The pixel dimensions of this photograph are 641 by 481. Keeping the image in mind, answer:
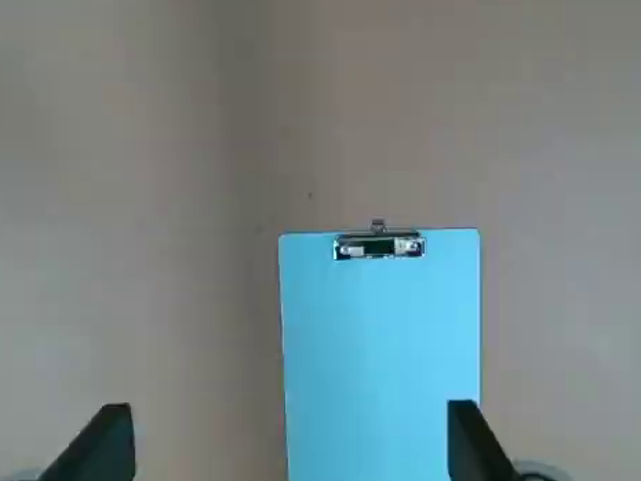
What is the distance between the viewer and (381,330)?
0.526 m

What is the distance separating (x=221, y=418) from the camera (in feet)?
2.027

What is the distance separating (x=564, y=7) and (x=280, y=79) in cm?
30.9

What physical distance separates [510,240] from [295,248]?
0.801ft

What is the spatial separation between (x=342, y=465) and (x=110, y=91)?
458mm

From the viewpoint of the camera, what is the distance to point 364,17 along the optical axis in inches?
21.79

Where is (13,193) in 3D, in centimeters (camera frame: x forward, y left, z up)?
(58.5, 33.8, 5.2)

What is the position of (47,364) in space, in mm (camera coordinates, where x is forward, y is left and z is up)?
(611, 310, -141)

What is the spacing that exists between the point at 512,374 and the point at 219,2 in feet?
1.705

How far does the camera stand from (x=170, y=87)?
567 mm

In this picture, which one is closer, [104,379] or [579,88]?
[579,88]

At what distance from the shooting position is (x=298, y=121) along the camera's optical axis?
1.873ft

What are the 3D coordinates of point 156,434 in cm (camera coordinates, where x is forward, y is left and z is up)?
(62.0, 18.8, -22.2)

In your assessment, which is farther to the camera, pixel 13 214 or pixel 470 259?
pixel 13 214

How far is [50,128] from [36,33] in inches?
3.99

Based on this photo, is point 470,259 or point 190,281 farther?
point 190,281

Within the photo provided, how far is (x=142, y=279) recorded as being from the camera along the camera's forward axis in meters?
0.596

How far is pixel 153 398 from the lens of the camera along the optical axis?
24.21 inches

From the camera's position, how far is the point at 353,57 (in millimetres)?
560

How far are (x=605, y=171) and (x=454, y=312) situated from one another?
0.761 ft

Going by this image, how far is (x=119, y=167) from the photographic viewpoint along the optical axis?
0.579m
